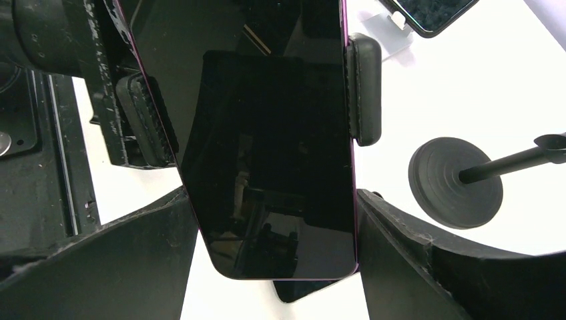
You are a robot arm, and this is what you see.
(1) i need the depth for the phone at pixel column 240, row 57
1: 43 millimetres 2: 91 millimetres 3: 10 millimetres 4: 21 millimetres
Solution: 2: 91 millimetres
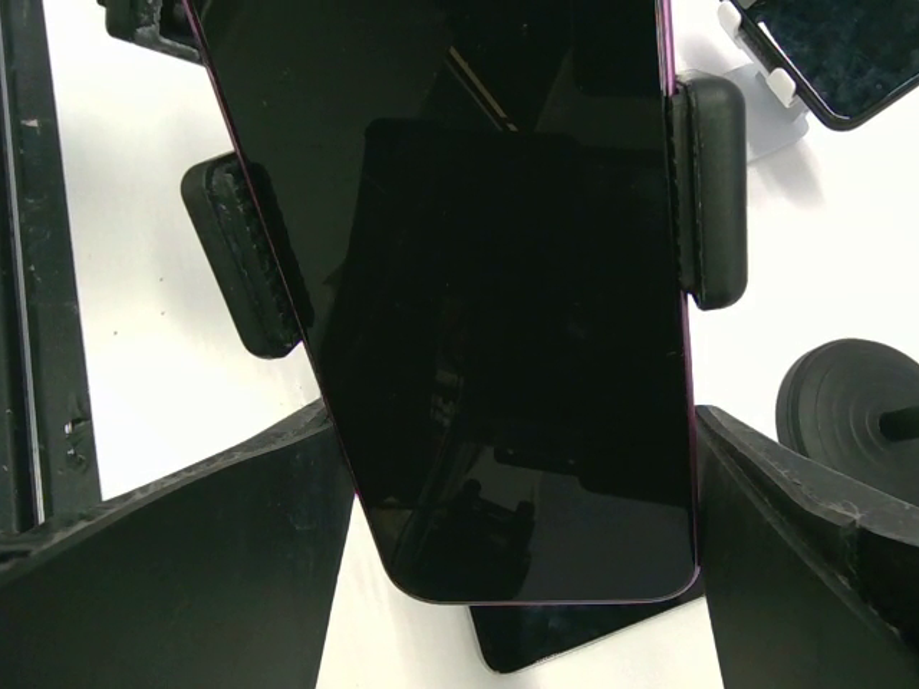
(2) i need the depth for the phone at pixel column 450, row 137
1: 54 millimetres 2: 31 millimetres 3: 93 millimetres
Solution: 3: 93 millimetres
